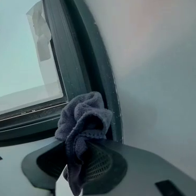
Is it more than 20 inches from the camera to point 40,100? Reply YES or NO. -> NO.
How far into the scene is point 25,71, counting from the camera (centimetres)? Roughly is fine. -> Approximately 21 centimetres.
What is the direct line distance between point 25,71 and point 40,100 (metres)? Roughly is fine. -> Approximately 0.13 metres.
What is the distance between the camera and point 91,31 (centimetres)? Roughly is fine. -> Approximately 9 centimetres.
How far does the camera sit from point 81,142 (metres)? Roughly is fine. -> Approximately 0.08 metres.
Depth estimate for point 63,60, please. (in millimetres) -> Approximately 98 millimetres.
